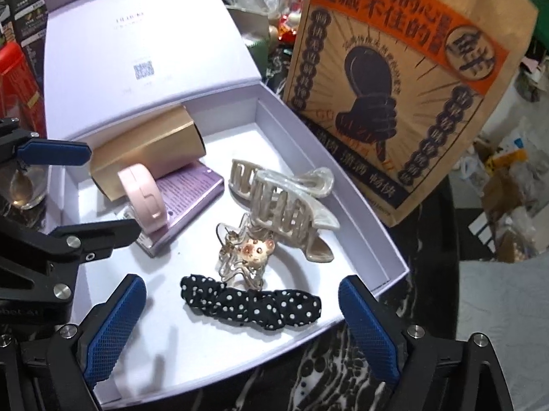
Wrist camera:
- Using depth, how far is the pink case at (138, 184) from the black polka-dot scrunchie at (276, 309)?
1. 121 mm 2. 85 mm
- 1.
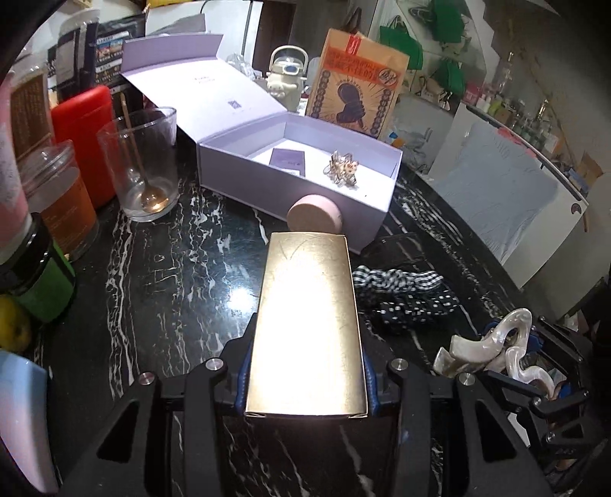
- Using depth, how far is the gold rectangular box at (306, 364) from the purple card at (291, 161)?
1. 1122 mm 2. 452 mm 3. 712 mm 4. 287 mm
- 4.
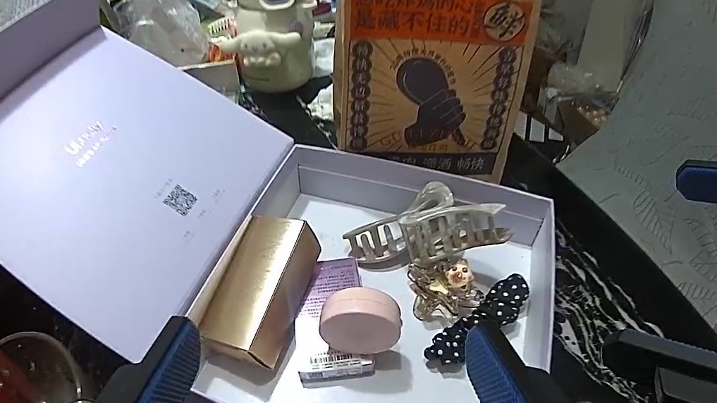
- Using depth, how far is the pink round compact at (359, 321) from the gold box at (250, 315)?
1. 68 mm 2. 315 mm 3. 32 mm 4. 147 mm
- 1.
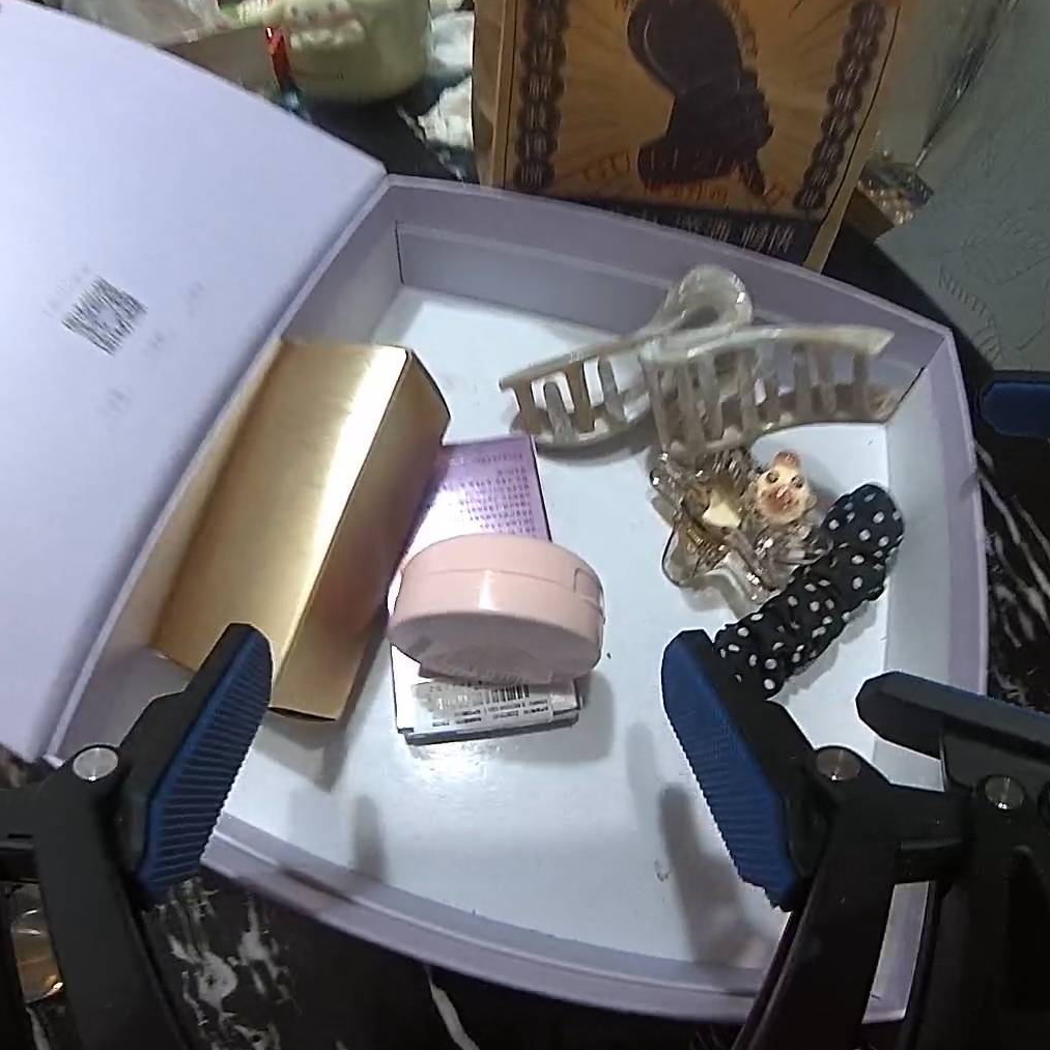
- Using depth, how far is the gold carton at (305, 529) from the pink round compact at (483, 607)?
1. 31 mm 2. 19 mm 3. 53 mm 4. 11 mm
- 3.
